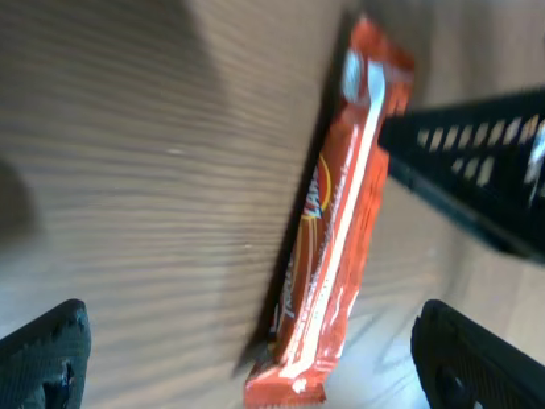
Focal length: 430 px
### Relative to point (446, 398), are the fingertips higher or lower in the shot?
Higher.

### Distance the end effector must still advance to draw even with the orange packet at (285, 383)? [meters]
0.060 m.

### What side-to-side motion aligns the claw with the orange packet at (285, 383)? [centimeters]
Right: 1.7 cm.

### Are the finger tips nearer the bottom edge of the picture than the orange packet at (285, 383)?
No.

